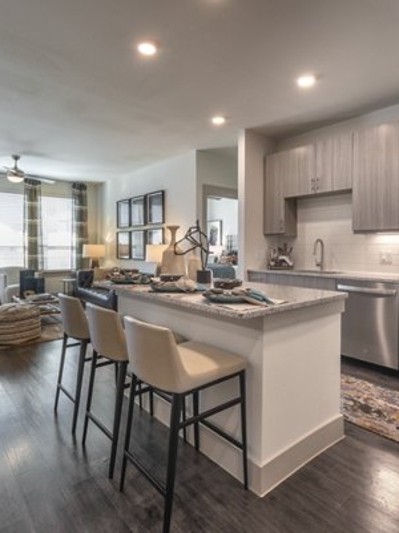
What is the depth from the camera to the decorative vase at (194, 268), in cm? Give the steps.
Opposite edges: (195, 251), (195, 282)
Actual size across the view ≈ 22.6 cm
Apparent size = 282 - 251 = 31 px
Focal length ≈ 340 px
Distance from the camera = focal length * actual size / apparent size = 340 * 22.6 / 31 = 247.9 cm
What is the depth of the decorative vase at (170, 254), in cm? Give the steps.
Opposite edges: (172, 224), (171, 275)
Actual size across the view ≈ 35.4 cm
Apparent size = sqrt((172 - 171)^2 + (275 - 224)^2) = 51 px
Distance from the camera = focal length * actual size / apparent size = 340 * 35.4 / 51 = 236.0 cm
